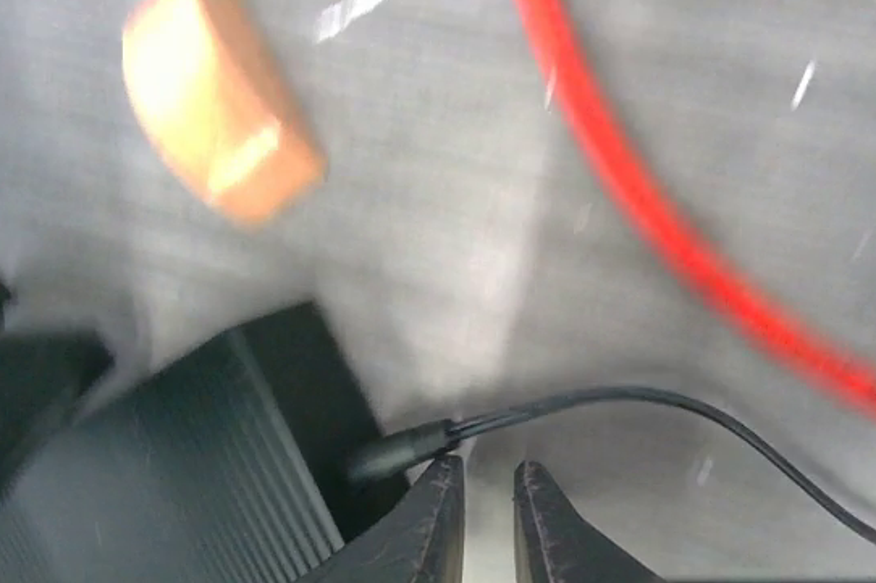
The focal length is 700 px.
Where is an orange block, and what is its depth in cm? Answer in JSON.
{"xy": [215, 109], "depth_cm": 13.6}
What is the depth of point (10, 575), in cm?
18.6
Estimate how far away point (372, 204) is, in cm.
14.5
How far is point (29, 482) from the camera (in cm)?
17.5
